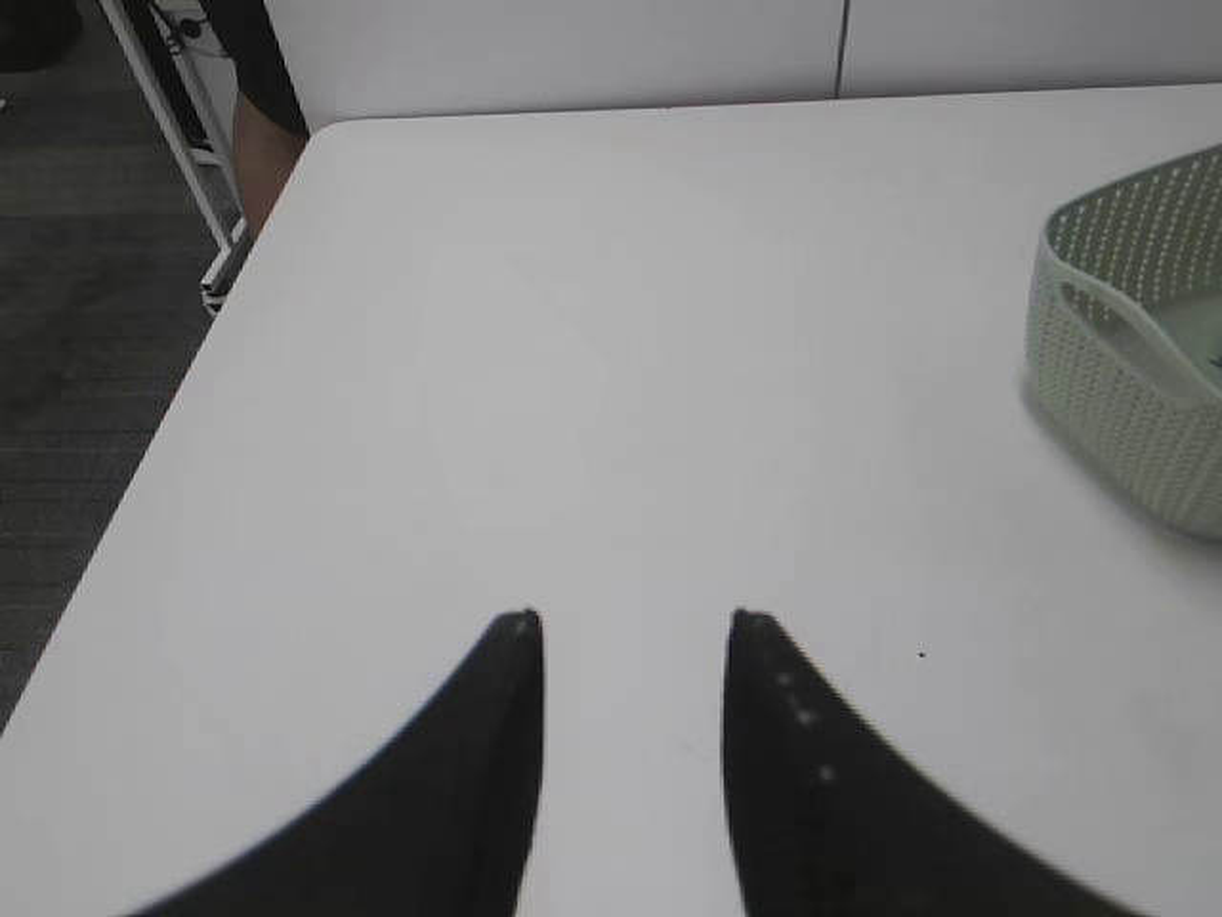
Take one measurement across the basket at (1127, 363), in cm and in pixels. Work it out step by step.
Actual size ≈ 14.1 cm
Opposite edges: (1123, 178), (1123, 495)
Size in the image = 495 − 178 = 317 px
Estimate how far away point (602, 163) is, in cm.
61.8
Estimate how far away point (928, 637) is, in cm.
37.1
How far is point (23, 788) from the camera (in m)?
0.371
